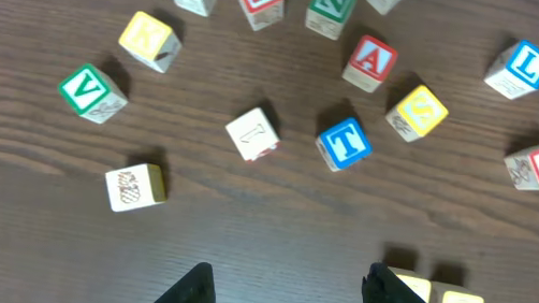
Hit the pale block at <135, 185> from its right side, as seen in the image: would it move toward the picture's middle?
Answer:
no
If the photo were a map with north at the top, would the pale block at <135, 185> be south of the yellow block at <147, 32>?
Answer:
yes
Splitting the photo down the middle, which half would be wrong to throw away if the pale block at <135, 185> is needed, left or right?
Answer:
left
